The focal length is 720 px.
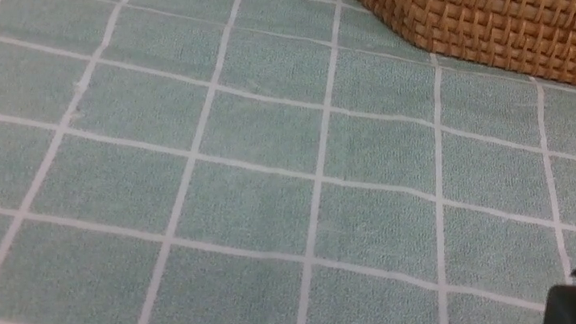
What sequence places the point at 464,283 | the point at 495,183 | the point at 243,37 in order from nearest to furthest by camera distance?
the point at 464,283
the point at 495,183
the point at 243,37

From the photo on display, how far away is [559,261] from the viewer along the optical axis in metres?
0.260

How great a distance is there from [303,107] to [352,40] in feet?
0.177

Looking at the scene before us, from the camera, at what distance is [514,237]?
0.264m

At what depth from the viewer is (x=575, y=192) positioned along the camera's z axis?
287 mm

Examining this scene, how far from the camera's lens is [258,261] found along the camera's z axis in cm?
23.9

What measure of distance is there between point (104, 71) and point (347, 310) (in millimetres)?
136

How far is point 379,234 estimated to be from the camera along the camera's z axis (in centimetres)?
25.5

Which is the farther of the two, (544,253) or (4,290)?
(544,253)

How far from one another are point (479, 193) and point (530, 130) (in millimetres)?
50

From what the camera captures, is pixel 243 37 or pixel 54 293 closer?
pixel 54 293

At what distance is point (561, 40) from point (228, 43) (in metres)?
0.149

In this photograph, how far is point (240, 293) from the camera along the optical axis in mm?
230

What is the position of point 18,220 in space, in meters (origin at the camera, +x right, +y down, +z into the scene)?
(-0.085, 0.019, 0.235)

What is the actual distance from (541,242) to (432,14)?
11.4cm

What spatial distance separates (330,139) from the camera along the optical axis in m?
0.283

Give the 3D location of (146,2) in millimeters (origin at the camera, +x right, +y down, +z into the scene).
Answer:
(-62, -71, 324)

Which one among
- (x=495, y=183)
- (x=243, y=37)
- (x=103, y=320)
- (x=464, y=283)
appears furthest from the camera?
(x=243, y=37)

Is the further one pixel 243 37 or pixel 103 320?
pixel 243 37

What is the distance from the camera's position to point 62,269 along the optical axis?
226mm

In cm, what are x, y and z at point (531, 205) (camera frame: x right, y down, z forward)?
(9.4, 1.7, 27.8)

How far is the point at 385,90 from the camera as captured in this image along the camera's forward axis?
30.8 centimetres

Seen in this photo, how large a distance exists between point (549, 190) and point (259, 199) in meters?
0.117
